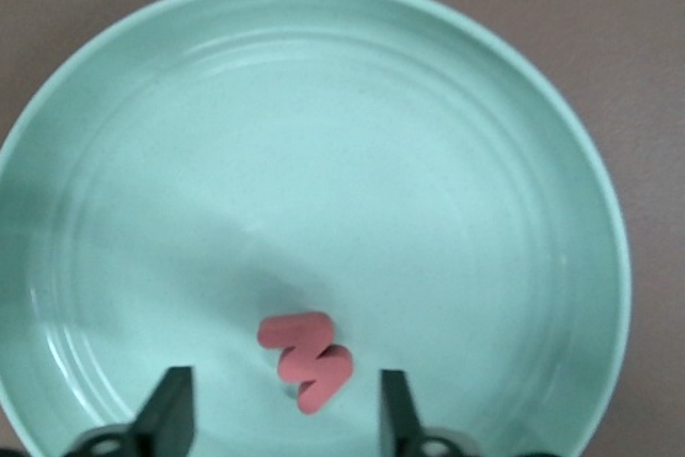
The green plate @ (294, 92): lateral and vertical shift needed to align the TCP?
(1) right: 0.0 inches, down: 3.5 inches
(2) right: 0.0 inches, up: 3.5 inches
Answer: (2)
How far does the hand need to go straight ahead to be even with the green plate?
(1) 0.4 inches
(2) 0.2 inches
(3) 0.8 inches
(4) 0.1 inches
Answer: (3)
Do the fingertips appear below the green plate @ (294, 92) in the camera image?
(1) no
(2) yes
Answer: (2)
